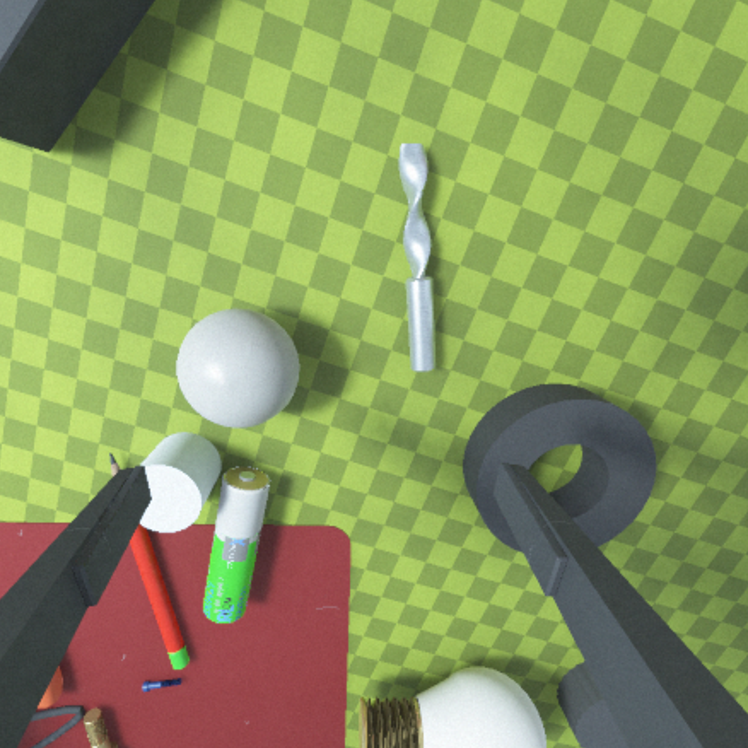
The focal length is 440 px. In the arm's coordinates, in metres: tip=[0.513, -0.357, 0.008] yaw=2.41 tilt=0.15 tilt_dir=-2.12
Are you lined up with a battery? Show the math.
Battery: pixel (234, 543)
Where the gripper would land: (330, 382)
Error right in the picture ≈ -0.037 m
Error up in the picture ≈ -0.060 m
Picture right, in the arm's axes = (cos(yaw), sin(yaw)) = (cos(2.41), sin(2.41)) = (-0.744, 0.668)
Picture up, in the arm's axes = (-sin(yaw), cos(yaw)) = (-0.668, -0.744)
Move = error right × picture right + error up × picture up = -0.037 × (-0.744, 0.668) + (-0.060) × (-0.668, -0.744) = (0.068, 0.020) m
New position = tip + move = (0.513, -0.357) + (0.068, 0.020) = (0.581, -0.337) m
Distance to move = √(0.068² + 0.020²) = 0.071 m
Lined up (within 0.02 m)? 0.071 ≥ 0.02, so no
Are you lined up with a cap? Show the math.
Cap: pixel (180, 480)
Where the gripper would land: (330, 382)
Error right in the picture ≈ -0.052 m
Error up in the picture ≈ -0.028 m
Picture right, in the arm's axes = (cos(yaw), sin(yaw)) = (cos(2.41), sin(2.41)) = (-0.744, 0.668)
Picture up, in the arm's axes = (-sin(yaw), cos(yaw)) = (-0.668, -0.744)
Move = error right × picture right + error up × picture up = -0.052 × (-0.744, 0.668) + (-0.028) × (-0.668, -0.744) = (0.057, -0.014) m
New position = tip + move = (0.513, -0.357) + (0.057, -0.014) = (0.570, -0.371) m
Distance to move = √(0.057² + (-0.014)²) = 0.059 m
Lined up (within 0.02 m)? 0.059 ≥ 0.02, so no
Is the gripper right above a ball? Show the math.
Ball: pixel (238, 368)
Where the gripper would land: (330, 382)
Error right in the picture ≈ -0.027 m
Error up in the picture ≈ 0.016 m
Picture right, in the arm's axes = (cos(yaw), sin(yaw)) = (cos(2.41), sin(2.41)) = (-0.744, 0.668)
Picture up, in the arm's axes = (-sin(yaw), cos(yaw)) = (-0.668, -0.744)
Move = error right × picture right + error up × picture up = -0.027 × (-0.744, 0.668) + 0.016 × (-0.668, -0.744) = (0.009, -0.030) m
New position = tip + move = (0.513, -0.357) + (0.009, -0.030) = (0.522, -0.387) m
Distance to move = √(0.009² + (-0.030)²) = 0.031 m
Lined up (within 0.02 m)? 0.031 ≥ 0.02, so no
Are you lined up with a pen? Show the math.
Pen: pixel (157, 591)
Where the gripper would land: (330, 382)
Error right in the picture ≈ -0.076 m
Error up in the picture ≈ -0.094 m
Picture right, in the arm's axes = (cos(yaw), sin(yaw)) = (cos(2.41), sin(2.41)) = (-0.744, 0.668)
Picture up, in the arm's axes = (-sin(yaw), cos(yaw)) = (-0.668, -0.744)
Move = error right × picture right + error up × picture up = -0.076 × (-0.744, 0.668) + (-0.094) × (-0.668, -0.744) = (0.119, 0.019) m
New position = tip + move = (0.513, -0.357) + (0.119, 0.019) = (0.632, -0.338) m
Distance to move = √(0.119² + 0.019²) = 0.121 m
Lined up (within 0.02 m)? 0.121 ≥ 0.02, so no
